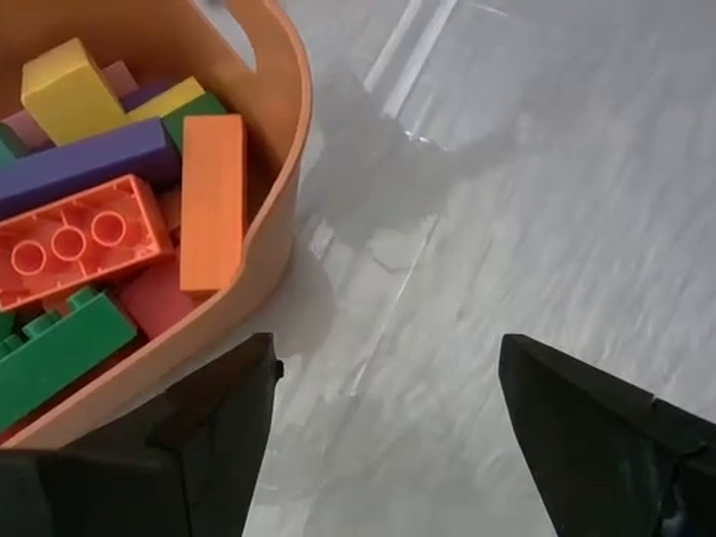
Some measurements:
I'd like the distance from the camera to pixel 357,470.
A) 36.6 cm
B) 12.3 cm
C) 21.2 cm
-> C) 21.2 cm
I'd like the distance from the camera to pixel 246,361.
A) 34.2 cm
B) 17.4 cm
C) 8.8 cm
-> C) 8.8 cm
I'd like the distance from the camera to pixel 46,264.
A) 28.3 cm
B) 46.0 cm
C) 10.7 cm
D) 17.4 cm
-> D) 17.4 cm
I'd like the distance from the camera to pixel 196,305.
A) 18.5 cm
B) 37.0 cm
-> A) 18.5 cm
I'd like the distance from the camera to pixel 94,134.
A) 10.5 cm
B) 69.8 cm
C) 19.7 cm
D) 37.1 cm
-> C) 19.7 cm
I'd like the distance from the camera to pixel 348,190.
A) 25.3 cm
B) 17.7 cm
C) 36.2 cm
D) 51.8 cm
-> A) 25.3 cm
